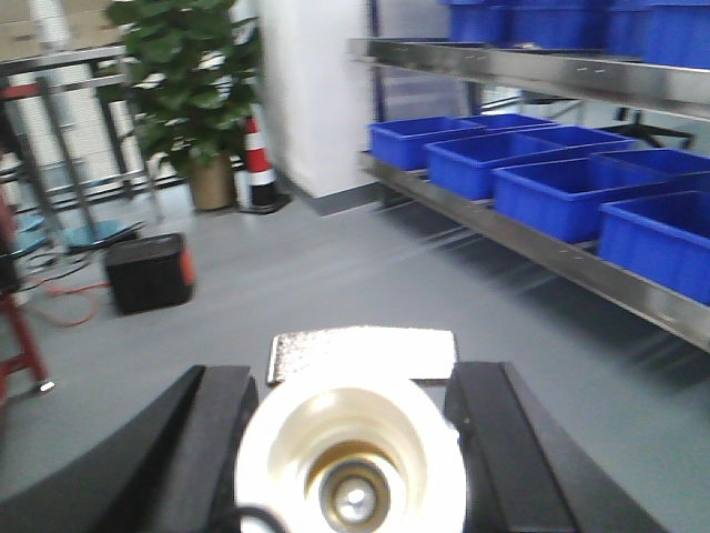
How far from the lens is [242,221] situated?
2.956m

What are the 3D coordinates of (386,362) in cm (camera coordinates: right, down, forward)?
(2.0, 5.6, 25.4)

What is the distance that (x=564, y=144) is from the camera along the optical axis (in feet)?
7.672

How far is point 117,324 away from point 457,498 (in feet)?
7.416

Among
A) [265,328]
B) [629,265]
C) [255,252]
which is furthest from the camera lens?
[255,252]

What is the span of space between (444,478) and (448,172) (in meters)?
2.107

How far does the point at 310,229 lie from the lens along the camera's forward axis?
2777 mm

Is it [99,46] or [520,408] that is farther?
[99,46]

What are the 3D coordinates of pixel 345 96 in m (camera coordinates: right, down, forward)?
(0.012, -0.724, 2.688)

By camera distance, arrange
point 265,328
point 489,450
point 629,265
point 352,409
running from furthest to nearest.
point 265,328 > point 629,265 > point 352,409 > point 489,450

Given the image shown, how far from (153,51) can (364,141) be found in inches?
43.09

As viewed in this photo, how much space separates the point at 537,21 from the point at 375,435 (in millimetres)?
2318

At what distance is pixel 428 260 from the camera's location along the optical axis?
2365mm

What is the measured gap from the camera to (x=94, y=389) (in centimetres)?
181.0

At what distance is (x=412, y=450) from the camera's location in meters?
0.110

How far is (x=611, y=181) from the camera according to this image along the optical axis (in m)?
1.969

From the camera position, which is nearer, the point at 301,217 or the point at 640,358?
the point at 640,358

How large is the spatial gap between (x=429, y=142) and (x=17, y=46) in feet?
6.824

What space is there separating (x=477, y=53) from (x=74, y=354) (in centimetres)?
177.4

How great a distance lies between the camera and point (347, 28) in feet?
8.395

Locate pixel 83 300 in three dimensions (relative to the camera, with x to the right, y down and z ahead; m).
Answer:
(-1.111, 0.246, 2.347)

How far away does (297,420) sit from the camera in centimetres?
11.6

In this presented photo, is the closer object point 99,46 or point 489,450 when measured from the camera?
point 489,450
